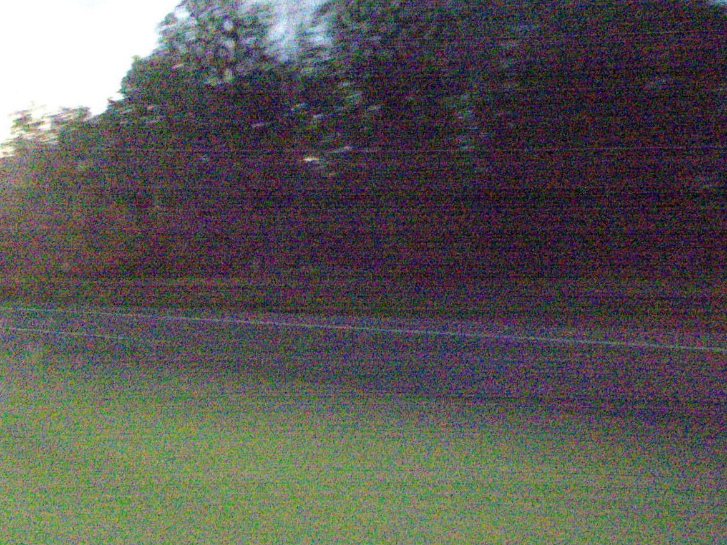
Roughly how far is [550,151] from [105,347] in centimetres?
2875

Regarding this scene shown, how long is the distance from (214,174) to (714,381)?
46.9 metres

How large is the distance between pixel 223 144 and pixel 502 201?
26.1m

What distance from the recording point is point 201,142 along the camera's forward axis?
5423cm

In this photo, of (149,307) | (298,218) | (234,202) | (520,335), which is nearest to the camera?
(520,335)

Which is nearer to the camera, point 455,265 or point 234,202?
point 455,265

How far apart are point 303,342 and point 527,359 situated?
4.30m

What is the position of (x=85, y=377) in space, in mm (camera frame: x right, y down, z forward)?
(-3750, 1356, 8157)

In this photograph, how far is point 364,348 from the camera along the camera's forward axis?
1099 centimetres

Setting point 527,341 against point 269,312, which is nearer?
point 527,341

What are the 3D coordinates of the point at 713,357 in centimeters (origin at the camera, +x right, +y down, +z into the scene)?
(556, 130, 998)

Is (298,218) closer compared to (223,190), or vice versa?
(298,218)

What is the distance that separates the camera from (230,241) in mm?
49540

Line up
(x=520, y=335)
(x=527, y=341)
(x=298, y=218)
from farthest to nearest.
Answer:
(x=298, y=218) → (x=520, y=335) → (x=527, y=341)

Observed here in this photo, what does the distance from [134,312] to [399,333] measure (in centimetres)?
987

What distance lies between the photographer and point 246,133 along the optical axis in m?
47.2

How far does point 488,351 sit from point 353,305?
29.9ft

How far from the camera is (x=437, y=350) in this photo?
35.3 ft

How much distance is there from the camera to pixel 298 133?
118ft

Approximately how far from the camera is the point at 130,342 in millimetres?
11797

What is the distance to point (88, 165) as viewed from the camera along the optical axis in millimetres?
52501

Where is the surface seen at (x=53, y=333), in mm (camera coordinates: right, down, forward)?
(-6788, 1291, 13211)

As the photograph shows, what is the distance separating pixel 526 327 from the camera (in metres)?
14.4
